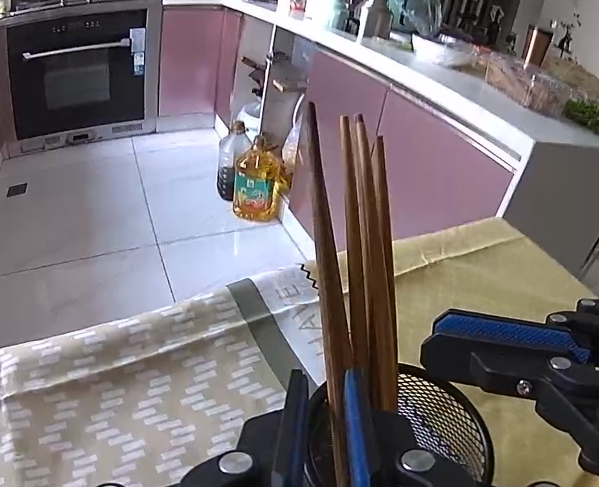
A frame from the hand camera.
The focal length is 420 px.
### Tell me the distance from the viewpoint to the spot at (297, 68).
About 151 centimeters.

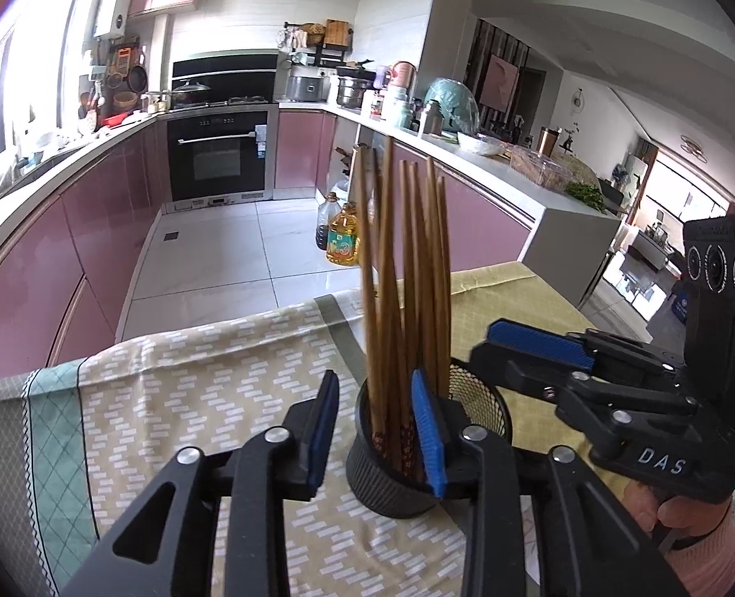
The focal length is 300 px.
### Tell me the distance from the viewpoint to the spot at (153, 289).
About 129 centimeters.

